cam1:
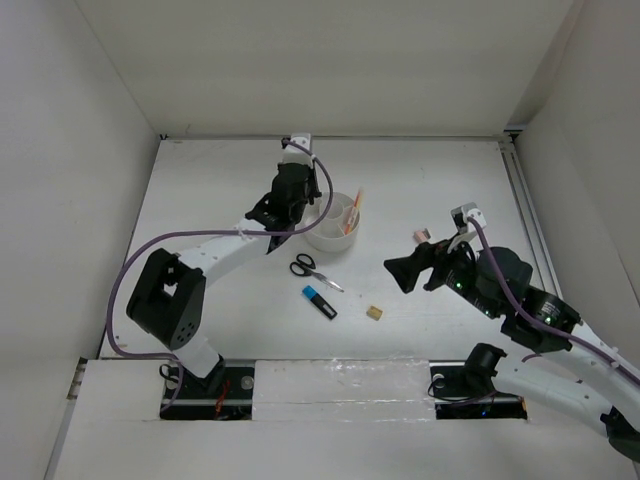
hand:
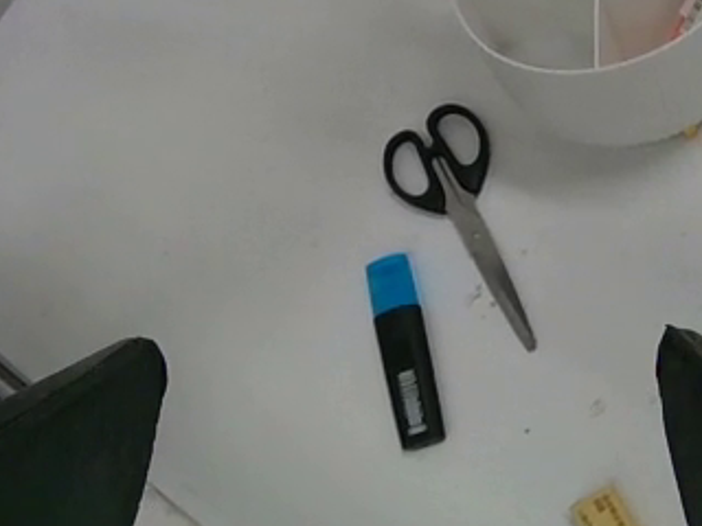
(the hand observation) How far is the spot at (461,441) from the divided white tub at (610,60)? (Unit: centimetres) 19.8cm.
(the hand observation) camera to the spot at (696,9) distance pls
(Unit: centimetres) 37.0cm.
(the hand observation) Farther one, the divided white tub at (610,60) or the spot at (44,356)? The spot at (44,356).
